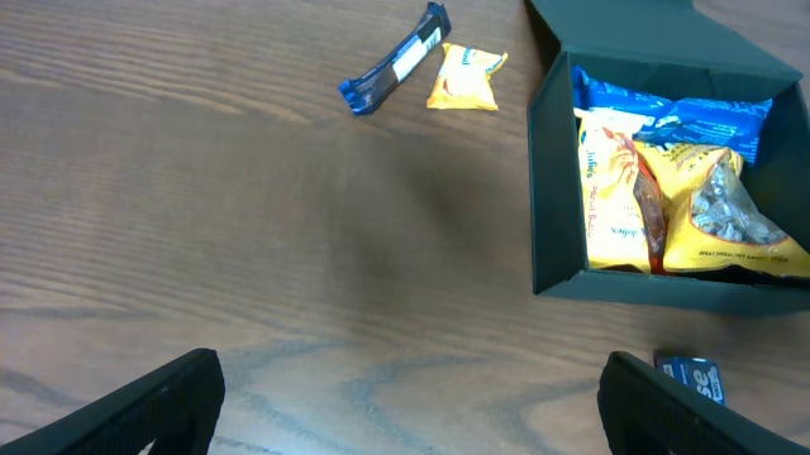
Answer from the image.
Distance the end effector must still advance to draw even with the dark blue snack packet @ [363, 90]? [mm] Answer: 299 millimetres
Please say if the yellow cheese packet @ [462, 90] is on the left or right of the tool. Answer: right
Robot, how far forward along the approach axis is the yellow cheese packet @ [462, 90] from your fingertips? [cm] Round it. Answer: 31 centimetres
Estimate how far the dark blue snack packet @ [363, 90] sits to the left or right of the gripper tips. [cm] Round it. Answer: 4 centimetres left
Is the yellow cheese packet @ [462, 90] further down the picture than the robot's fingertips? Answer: no
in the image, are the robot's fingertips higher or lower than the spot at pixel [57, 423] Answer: higher
